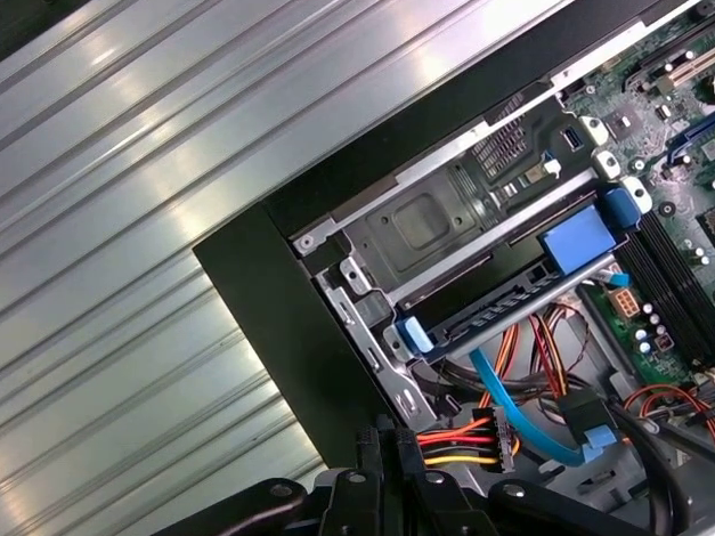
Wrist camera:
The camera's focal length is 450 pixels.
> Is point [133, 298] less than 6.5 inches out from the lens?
nope
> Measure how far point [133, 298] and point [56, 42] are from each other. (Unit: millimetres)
221 millimetres
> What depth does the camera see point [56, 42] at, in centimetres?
Point [56, 42] sits about 37 centimetres away.
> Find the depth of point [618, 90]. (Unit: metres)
Depth: 0.34 metres.
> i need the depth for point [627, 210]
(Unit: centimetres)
I'd estimate 19 centimetres.
